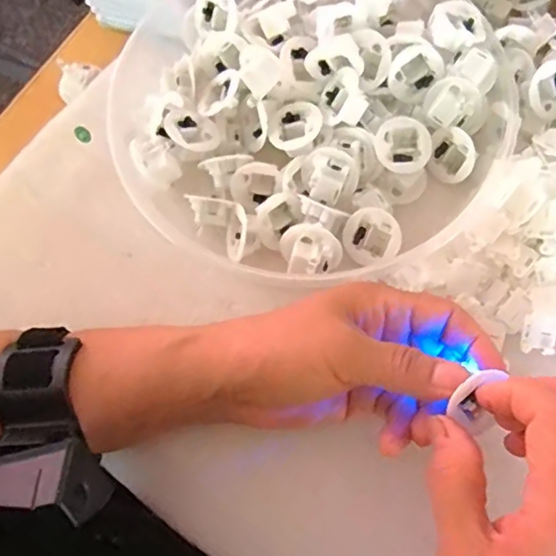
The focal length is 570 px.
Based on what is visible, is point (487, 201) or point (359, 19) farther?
point (359, 19)

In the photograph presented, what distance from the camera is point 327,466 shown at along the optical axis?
0.975ft

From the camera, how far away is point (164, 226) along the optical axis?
13.69 inches

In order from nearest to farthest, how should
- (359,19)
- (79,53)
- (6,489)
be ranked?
(6,489), (359,19), (79,53)

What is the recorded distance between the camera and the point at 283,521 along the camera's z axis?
0.956 ft

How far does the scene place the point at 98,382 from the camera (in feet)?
0.863

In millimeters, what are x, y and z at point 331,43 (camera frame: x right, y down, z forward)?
(31, -132, 327)

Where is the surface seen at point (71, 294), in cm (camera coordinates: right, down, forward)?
(-11.9, 1.0, 34.3)

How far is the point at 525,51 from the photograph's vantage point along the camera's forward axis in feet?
1.149

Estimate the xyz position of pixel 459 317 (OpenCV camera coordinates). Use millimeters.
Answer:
(86, 19, 264)

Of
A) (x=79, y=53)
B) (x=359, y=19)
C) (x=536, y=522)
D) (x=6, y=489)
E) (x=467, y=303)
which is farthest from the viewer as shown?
(x=79, y=53)

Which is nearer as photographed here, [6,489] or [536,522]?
[536,522]

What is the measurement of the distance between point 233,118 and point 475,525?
0.266 m

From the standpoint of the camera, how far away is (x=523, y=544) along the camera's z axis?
0.620 feet

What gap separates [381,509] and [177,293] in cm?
16.5

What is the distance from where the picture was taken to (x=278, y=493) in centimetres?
29.6

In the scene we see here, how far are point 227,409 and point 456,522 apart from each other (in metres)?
0.115

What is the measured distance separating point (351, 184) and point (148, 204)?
4.71 inches

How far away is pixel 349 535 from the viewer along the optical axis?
0.286m

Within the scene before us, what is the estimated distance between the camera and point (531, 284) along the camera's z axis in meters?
0.306

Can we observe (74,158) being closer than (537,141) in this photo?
No

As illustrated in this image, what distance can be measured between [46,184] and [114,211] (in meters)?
0.044

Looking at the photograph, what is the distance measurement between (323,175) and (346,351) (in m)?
0.117
